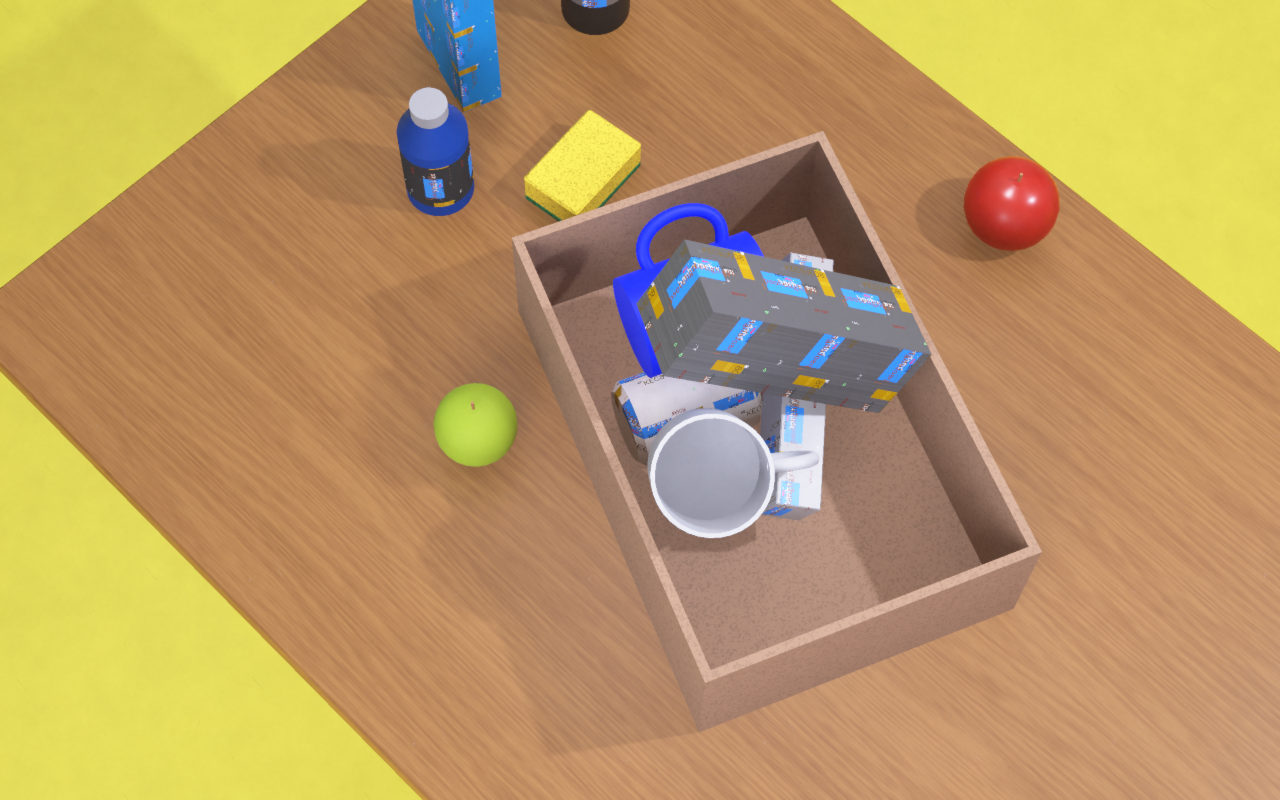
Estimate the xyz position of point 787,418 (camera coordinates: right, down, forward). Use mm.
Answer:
(109, 14, 1552)

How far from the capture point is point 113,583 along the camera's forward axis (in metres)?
2.346

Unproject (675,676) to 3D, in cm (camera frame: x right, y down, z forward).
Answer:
(2.7, 20.7, 156.9)

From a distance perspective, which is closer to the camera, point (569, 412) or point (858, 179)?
point (569, 412)

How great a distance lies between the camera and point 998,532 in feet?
5.067

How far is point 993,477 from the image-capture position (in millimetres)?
1513

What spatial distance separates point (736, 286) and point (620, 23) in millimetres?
454

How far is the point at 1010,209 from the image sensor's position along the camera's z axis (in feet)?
5.491

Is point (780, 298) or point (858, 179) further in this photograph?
point (858, 179)

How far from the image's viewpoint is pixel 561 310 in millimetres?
1701

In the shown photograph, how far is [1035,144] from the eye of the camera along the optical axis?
2.606m

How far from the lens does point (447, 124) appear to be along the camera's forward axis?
5.424 feet

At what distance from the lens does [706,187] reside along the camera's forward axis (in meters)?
1.630

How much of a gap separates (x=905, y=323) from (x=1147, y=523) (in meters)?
0.268

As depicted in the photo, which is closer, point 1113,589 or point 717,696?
point 717,696

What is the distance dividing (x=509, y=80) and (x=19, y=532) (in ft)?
3.035

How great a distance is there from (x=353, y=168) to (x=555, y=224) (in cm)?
24.5
